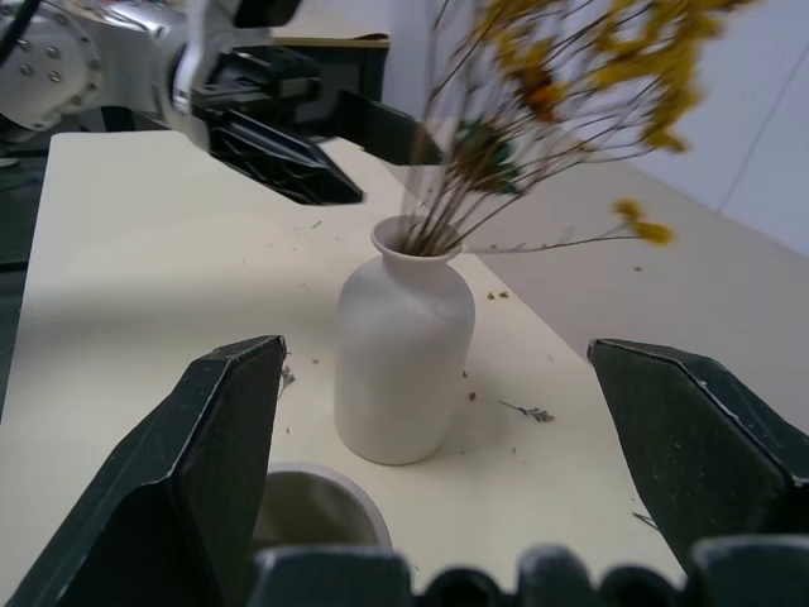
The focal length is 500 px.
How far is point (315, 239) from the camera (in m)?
0.502
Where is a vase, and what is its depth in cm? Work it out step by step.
Pixel: (406, 309)
Edge pixels: (338, 339), (469, 344)
Size in pixels = √((469 − 338)² + (344 − 339)²) = 131 px
Real size ≈ 7.1 cm
Depth = focal length × real size / size in pixels = 500 × 7.1 / 131 = 27.1 cm
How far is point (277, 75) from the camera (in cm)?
23.4
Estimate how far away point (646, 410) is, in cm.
8.3
